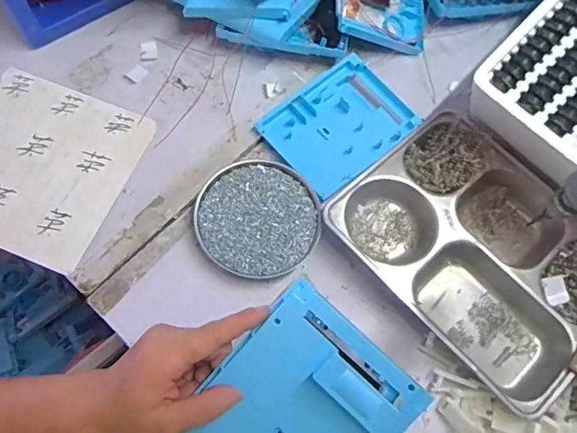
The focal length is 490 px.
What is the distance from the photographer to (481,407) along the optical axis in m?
0.50

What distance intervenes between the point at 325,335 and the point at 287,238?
0.662 feet

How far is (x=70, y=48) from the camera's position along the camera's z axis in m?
0.62

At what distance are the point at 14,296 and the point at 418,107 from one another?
98.3 cm

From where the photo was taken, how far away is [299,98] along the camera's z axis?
1.973 feet

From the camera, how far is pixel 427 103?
0.63m

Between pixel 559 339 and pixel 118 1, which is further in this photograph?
pixel 118 1

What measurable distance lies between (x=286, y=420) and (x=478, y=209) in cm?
35.5

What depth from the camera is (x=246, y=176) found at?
0.56 m

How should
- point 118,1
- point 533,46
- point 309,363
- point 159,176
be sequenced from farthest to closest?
1. point 118,1
2. point 159,176
3. point 533,46
4. point 309,363

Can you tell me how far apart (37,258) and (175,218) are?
15.1cm

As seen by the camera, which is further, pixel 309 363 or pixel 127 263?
pixel 127 263

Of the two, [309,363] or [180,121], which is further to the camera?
[180,121]

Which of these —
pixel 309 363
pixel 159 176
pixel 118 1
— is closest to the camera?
pixel 309 363

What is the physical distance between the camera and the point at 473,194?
0.58m

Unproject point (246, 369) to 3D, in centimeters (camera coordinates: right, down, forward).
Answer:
(-3.1, 11.1, 35.6)

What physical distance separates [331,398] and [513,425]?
240 millimetres

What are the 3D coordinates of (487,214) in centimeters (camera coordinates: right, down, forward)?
(22.8, -0.2, 58.3)

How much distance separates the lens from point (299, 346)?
350mm

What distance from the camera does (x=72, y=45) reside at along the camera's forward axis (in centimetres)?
62.4

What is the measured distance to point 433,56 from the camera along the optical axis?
0.66 m

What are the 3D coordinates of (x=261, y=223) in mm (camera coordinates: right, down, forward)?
(-30, 7, 544)

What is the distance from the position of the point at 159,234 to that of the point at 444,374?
33.1cm
